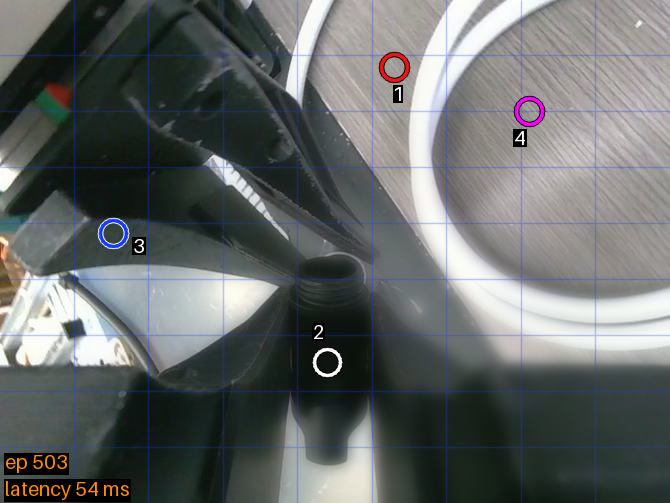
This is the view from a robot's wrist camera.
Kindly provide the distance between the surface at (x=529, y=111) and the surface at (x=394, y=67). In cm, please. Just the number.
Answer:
10.0
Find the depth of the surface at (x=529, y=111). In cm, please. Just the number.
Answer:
25.0
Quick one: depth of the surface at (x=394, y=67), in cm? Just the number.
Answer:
29.5
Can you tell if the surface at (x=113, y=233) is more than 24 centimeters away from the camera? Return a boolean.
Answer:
False
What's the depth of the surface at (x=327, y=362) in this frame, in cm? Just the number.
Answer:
11.9
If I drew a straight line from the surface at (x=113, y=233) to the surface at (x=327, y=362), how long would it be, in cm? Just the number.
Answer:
6.7
